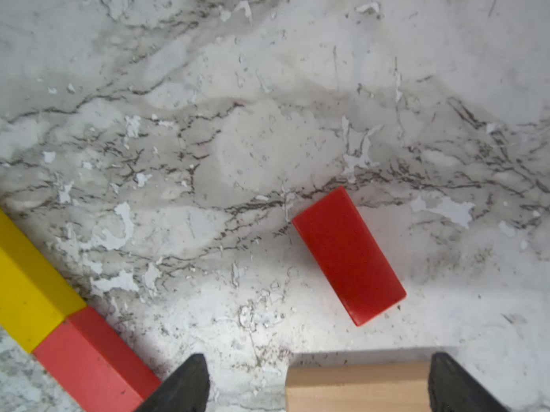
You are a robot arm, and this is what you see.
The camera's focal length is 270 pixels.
For the jaws to reach the red block @ x=332, y=228, they need to travel 0.009m to the right, 0.027m up and 0.049m forward.
With the gripper as reference, the yellow bar @ x=21, y=298 sits to the left.
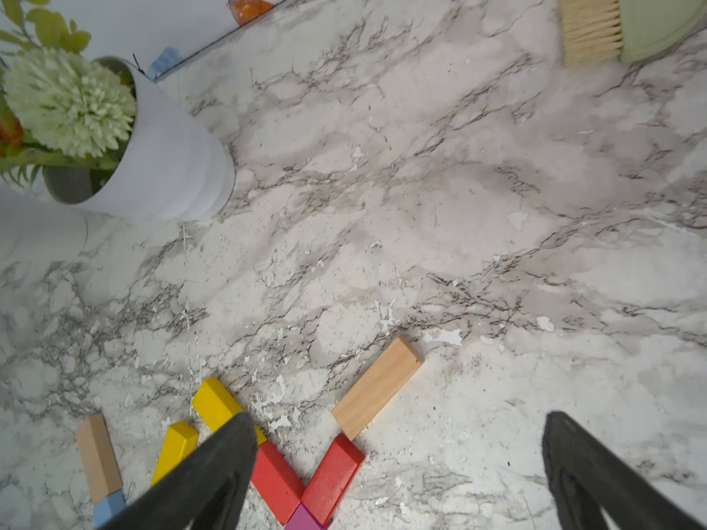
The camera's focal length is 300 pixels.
For the jaws to reach the red block @ x=331, y=481, they need to travel 0.053m to the left, 0.184m down and 0.088m forward.
With the gripper as reference, the green hand brush sits to the right.
